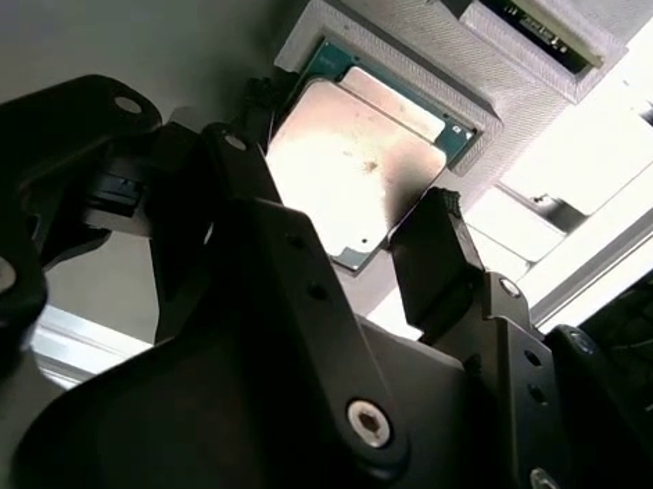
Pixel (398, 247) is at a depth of 16cm.
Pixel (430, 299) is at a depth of 14cm.
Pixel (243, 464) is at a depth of 6cm.
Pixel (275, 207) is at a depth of 10cm.
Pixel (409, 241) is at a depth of 15cm.
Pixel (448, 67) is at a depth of 14cm.
